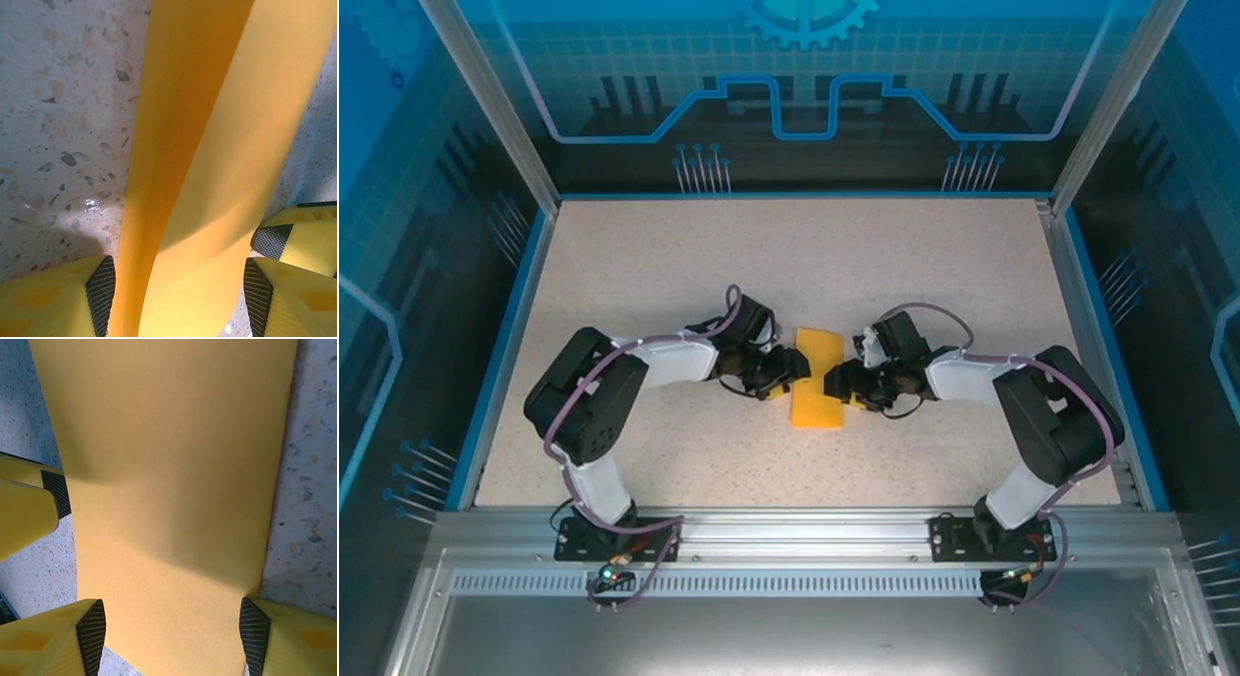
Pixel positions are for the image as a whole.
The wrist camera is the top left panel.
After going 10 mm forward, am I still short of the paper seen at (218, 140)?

yep

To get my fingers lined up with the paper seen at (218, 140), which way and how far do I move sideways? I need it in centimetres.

right: 1.3 cm

